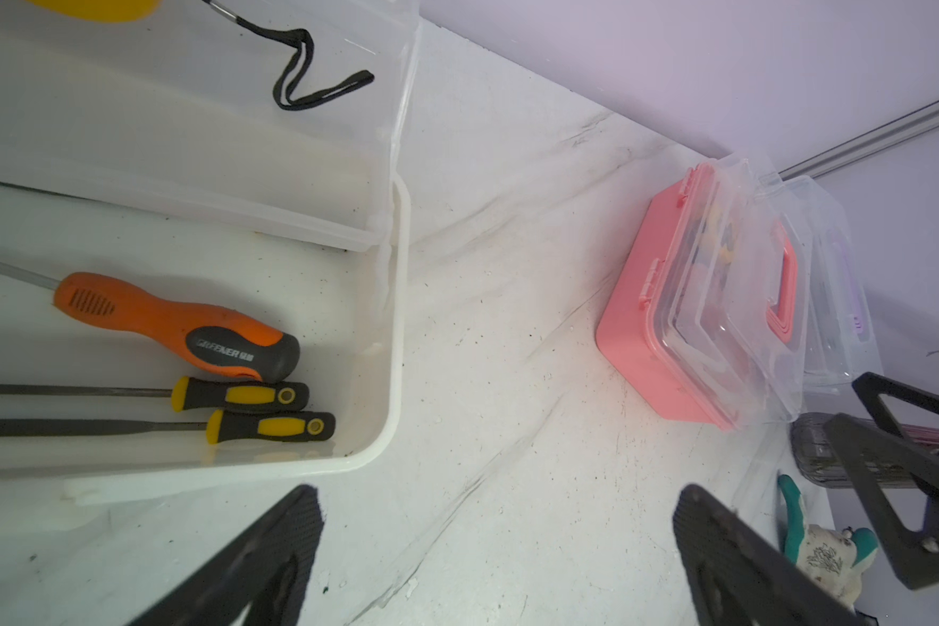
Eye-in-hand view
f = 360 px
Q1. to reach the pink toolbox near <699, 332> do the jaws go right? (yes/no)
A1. Yes

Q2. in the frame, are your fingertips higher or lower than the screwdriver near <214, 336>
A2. Lower

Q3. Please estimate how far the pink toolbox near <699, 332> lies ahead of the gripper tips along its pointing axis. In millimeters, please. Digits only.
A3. 197

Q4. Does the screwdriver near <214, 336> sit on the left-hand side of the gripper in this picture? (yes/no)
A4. Yes

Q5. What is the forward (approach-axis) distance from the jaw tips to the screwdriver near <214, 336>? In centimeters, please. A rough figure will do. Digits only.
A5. 9

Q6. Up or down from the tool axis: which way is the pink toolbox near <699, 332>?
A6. down

